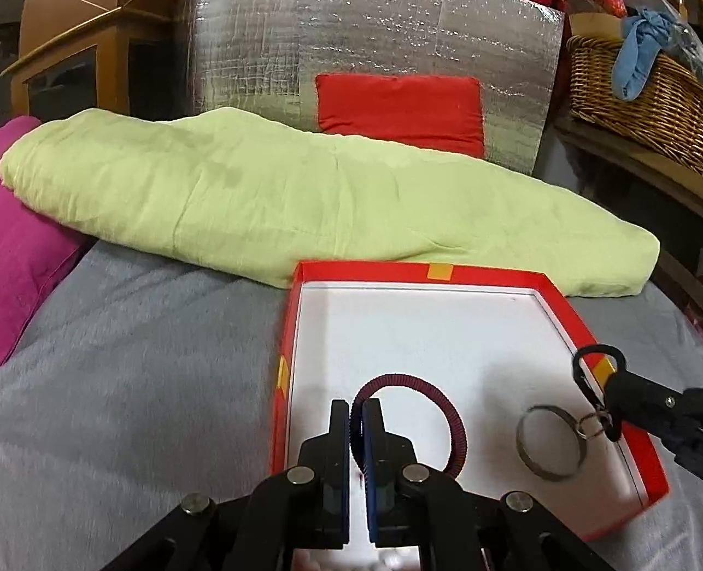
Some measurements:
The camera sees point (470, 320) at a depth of 29.4 centimetres.
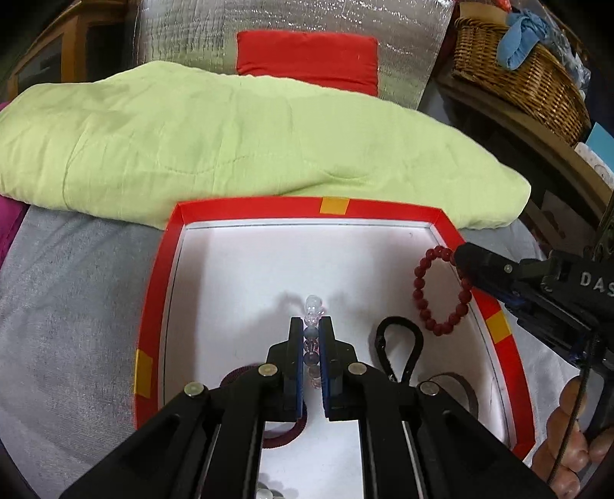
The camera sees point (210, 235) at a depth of 18.7 centimetres.
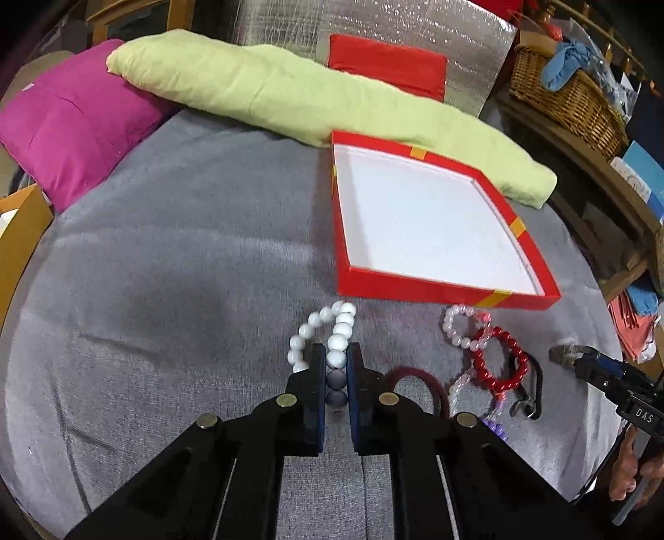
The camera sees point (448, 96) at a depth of 69.2 centimetres.
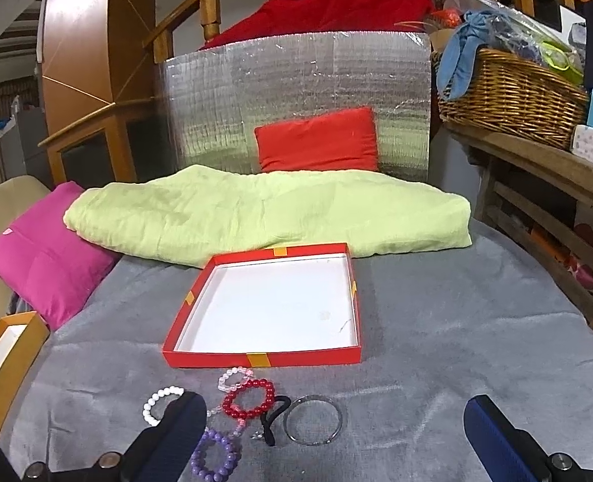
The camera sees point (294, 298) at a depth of 48.6 centimetres.
